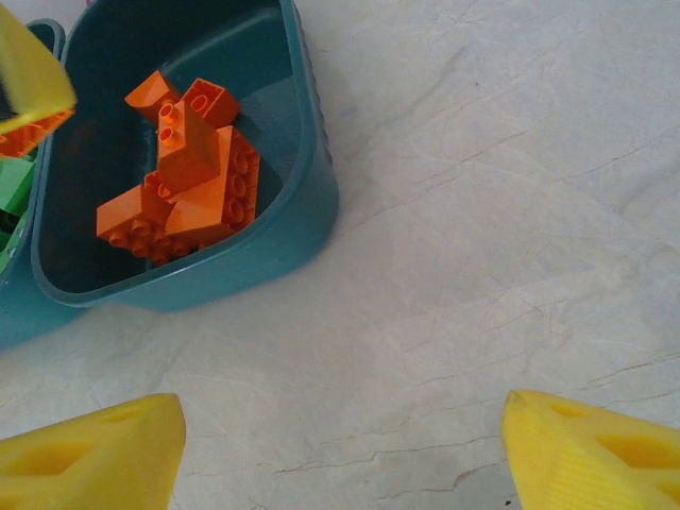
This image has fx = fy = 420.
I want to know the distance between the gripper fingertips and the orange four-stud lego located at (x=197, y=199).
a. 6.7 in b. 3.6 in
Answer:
a.
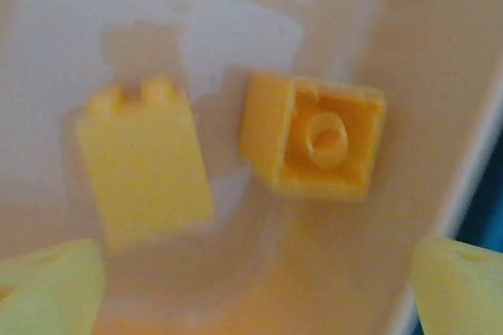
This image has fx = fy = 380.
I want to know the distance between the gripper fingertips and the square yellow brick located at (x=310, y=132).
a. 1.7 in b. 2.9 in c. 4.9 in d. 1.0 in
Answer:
a.
